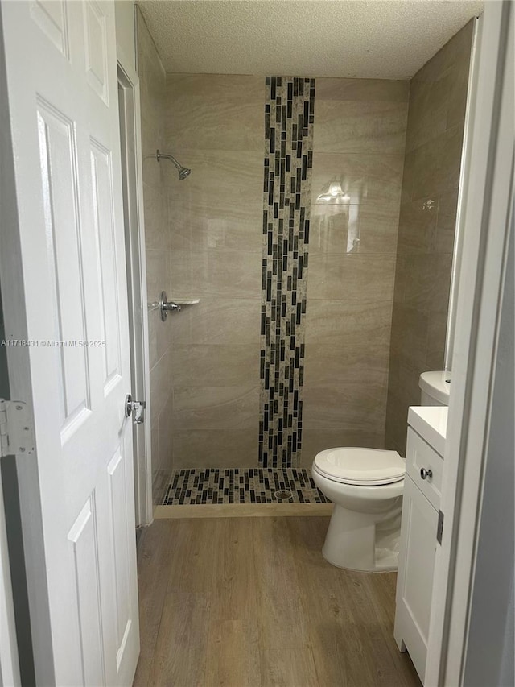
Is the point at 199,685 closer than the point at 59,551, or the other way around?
the point at 59,551

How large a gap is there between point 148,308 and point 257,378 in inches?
41.6

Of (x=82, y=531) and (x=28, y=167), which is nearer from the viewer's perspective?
(x=28, y=167)

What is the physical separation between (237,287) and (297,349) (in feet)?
1.86

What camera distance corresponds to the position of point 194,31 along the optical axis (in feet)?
7.28

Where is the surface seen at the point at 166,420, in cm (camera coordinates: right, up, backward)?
(-56, -47, -290)

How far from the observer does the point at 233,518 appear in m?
2.55

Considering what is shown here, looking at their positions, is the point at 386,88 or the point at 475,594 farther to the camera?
the point at 386,88

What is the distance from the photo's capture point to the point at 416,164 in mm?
2729

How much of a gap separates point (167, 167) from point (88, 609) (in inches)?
94.4

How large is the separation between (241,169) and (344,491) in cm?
195

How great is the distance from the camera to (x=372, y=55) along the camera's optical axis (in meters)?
2.49

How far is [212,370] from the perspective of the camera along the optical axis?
3.12m

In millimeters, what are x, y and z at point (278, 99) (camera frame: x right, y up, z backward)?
(122, 1449, -2824)

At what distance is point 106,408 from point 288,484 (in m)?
2.04

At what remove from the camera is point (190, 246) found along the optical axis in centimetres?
295

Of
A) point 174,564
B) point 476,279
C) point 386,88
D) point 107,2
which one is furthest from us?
point 386,88

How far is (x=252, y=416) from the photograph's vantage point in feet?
10.5

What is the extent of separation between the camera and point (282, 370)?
315 cm

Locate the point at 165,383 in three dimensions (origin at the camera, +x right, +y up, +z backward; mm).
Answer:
(-554, -242, -2857)

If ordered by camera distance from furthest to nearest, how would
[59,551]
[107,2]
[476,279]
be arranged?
1. [107,2]
2. [59,551]
3. [476,279]

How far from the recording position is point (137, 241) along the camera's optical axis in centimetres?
213

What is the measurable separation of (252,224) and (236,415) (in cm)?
126
